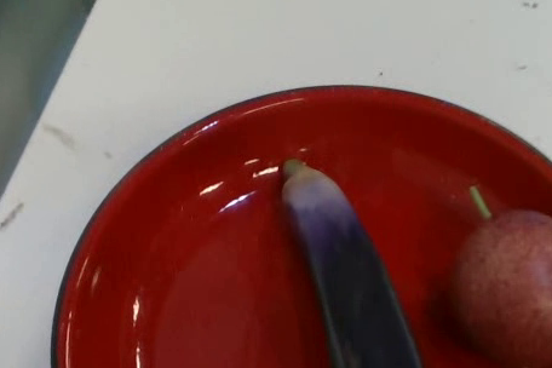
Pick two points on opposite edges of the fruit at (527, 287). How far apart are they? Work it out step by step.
Real size ≈ 6.3 cm
Opposite edges: (509, 366), (544, 215)
Apparent size = √((544 − 509)² + (366 − 215)²) = 155 px
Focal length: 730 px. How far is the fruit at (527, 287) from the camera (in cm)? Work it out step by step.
Depth = focal length × real size ÷ apparent size = 730 × 6.3 ÷ 155 = 29.7 cm
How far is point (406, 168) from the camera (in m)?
0.370
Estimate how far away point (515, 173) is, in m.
0.343
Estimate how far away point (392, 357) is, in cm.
29.1
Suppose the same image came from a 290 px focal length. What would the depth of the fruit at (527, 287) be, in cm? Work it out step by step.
Depth = focal length × real size ÷ apparent size = 290 × 6.3 ÷ 155 = 11.8 cm
